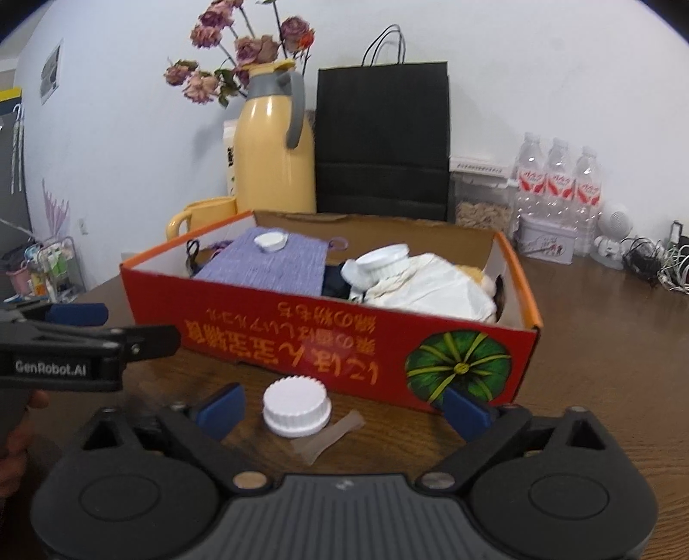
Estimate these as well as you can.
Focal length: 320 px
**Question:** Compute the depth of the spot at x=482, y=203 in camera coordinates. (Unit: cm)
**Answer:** 48.6 cm

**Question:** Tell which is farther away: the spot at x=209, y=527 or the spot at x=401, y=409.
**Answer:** the spot at x=401, y=409

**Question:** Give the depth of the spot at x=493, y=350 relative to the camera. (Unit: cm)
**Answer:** 15.3 cm

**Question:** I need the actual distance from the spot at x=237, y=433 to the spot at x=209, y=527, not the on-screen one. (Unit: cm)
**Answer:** 14.6 cm

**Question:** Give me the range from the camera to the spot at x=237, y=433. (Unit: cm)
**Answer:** 17.5 cm

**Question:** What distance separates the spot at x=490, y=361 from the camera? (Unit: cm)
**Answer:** 15.7 cm

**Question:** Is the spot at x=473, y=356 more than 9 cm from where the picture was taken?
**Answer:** yep

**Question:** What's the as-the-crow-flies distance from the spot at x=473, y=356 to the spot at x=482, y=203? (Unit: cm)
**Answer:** 41.9 cm

